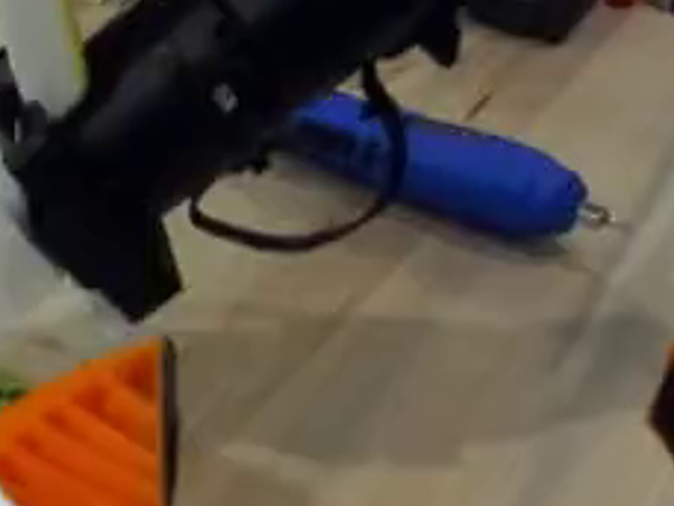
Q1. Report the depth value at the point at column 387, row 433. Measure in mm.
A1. I'd estimate 435 mm.

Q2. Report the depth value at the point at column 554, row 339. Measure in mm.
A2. I'd estimate 511 mm.

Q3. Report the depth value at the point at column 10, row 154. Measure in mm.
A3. I'd estimate 279 mm.

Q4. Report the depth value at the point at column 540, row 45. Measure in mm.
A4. I'd estimate 820 mm.

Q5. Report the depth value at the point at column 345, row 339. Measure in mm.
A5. I'd estimate 483 mm.

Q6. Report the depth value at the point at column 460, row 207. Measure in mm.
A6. I'd estimate 566 mm.

